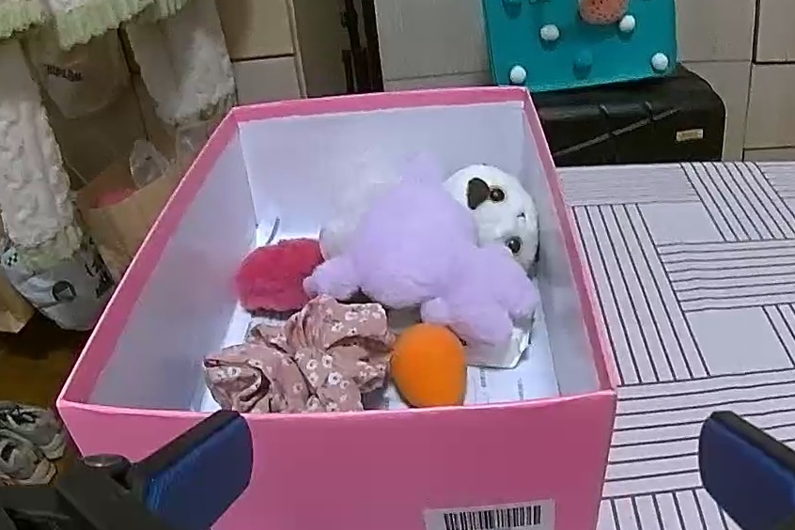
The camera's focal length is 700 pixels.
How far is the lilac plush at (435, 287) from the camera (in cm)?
37.3
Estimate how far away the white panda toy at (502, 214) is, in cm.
41.8
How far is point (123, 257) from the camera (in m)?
1.081
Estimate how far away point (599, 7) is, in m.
0.966
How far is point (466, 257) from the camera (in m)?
0.374
